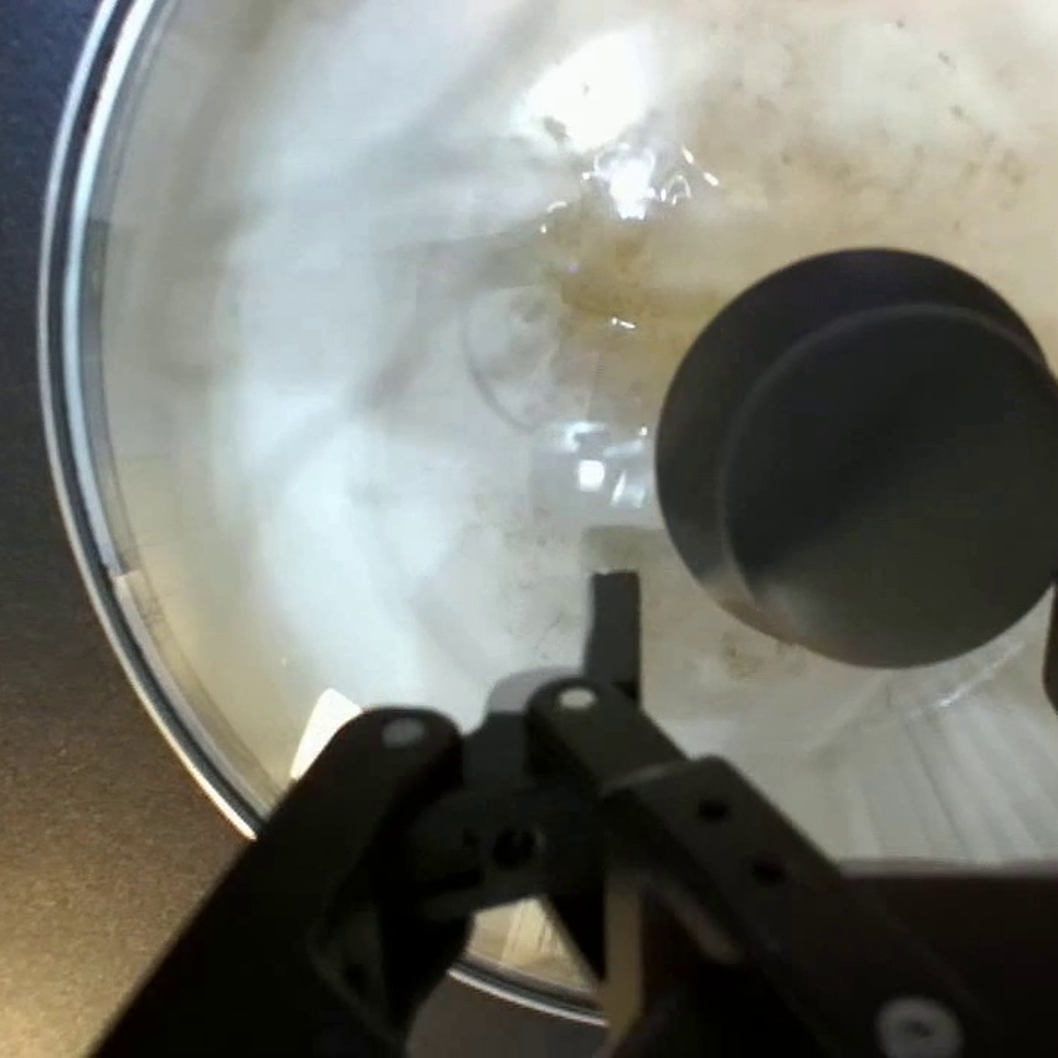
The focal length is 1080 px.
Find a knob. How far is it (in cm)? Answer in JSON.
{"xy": [905, 485], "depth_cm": 14.8}
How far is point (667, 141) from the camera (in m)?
0.24
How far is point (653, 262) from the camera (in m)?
0.25
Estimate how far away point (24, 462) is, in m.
0.26
